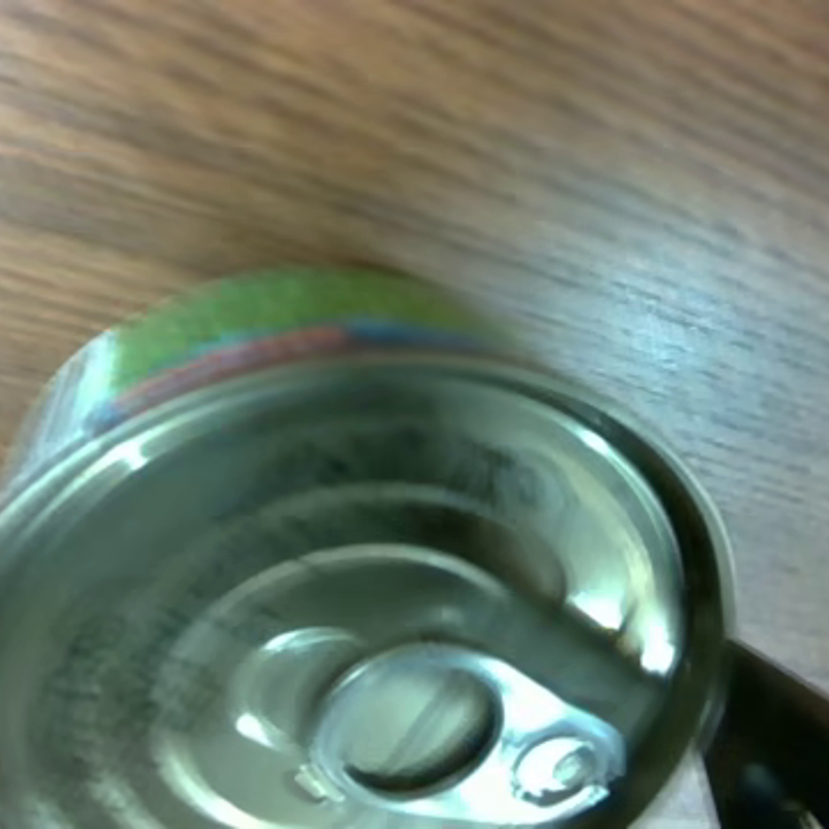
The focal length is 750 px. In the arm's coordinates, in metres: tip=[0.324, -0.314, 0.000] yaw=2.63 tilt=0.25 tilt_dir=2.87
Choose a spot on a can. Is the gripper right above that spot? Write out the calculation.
Can: pixel (335, 599)
Spot straight below the gripper: (363, 679)
Offset right in the image ≈ -0.007 m
Offset up in the image ≈ 0.026 m
Image right, in the arm's axes = (cos(yaw), sin(yaw)) = (cos(2.63), sin(2.63)) = (-0.872, 0.490)
Image up, in the arm's axes = (-sin(yaw), cos(yaw)) = (-0.490, -0.872)
Move = offset right · image right + offset up · image up = -0.007 · (-0.872, 0.490) + 0.026 · (-0.490, -0.872) = (-0.007, -0.026) m
Goal = tip + move = (0.324, -0.314) + (-0.007, -0.026) = (0.317, -0.340) m
Distance to move = √((-0.007)² + (-0.026)²) = 0.027 m
Lined up (within 0.02 m)? 0.027 ≥ 0.02, so no
